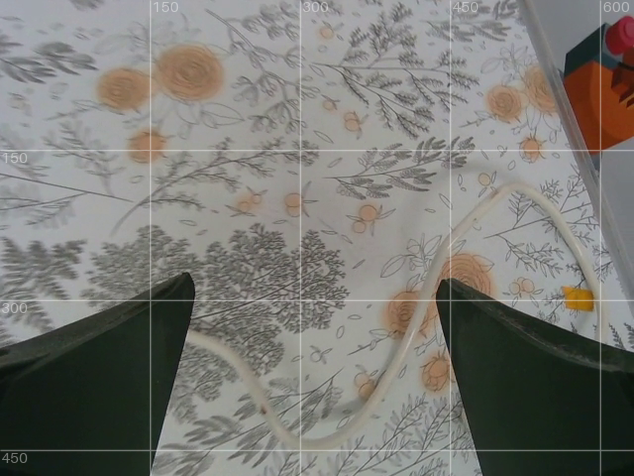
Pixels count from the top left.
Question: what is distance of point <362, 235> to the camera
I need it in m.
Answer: 0.244

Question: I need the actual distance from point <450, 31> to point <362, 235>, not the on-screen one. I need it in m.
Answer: 0.174

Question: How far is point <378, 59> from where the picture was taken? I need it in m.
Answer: 0.272

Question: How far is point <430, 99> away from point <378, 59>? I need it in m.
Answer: 0.046

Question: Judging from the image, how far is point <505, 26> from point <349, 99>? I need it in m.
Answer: 0.150

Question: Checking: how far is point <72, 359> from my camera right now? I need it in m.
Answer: 0.077

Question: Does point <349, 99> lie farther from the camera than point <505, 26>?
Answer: no

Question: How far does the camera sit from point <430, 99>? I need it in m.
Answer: 0.274

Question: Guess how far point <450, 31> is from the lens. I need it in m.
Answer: 0.289

